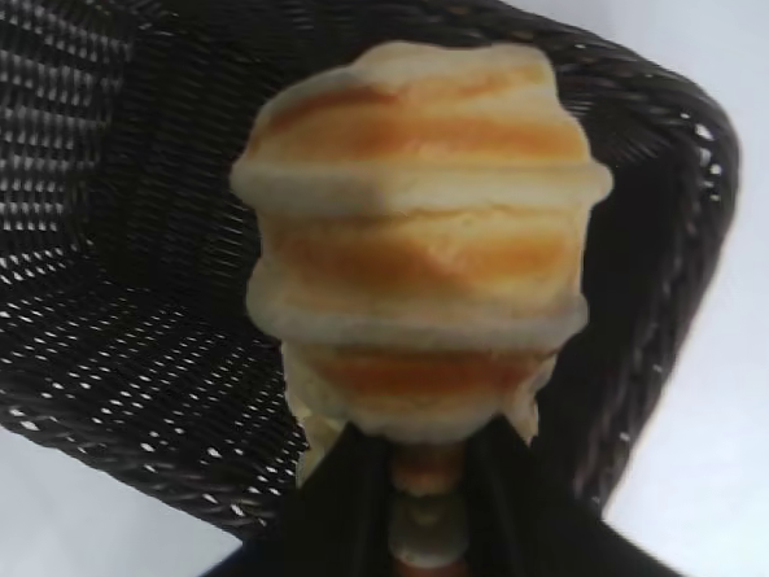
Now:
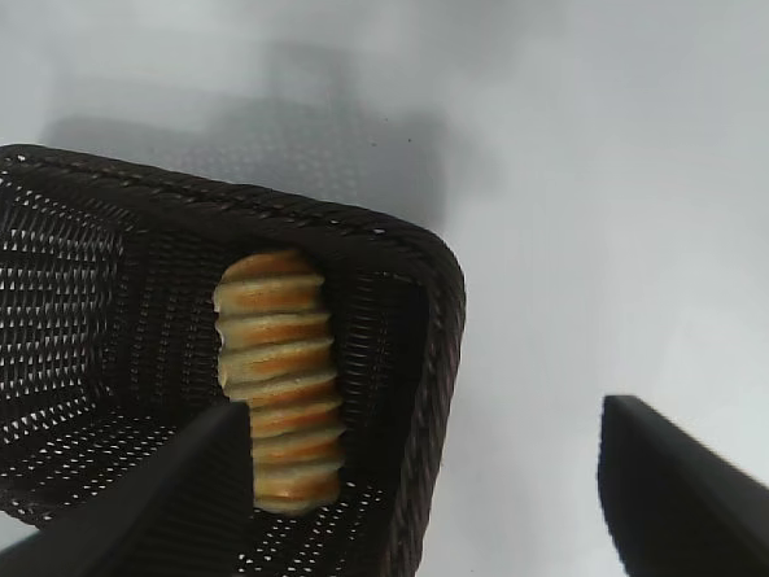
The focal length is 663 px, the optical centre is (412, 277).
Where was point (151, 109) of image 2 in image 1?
out of view
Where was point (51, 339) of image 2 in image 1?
[22, 159]
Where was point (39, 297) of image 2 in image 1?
[13, 95]
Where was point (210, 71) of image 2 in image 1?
out of view
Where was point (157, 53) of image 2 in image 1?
out of view
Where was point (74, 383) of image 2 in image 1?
[46, 227]
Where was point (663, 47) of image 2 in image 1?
out of view
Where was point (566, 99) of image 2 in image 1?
out of view
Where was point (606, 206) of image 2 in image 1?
out of view
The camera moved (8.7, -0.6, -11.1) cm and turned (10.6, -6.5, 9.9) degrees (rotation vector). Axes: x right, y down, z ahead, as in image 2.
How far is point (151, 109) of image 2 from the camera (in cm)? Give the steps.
In image 1: out of view, so can't triangulate
Depth ≈ 42.7 cm
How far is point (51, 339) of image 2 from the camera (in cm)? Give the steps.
In image 1: (22, 159)
Lens distortion: small
Corrected for the turn = (22, 159) rotated by (-10.6, 6.5, -9.9) degrees = (116, 344)
Parallax in x = 116 - 51 = 65 px
Pixels from centre = 116 - 412 = -296 px
Depth = (focal length × move right - pixels from centre × move ahead) / parallax = (663 × 8.7 - (-296) × (-11.1)) / 65 = (5768.1 - 3285.6) / 65 = 2482.5 / 65 = 38.2 cm
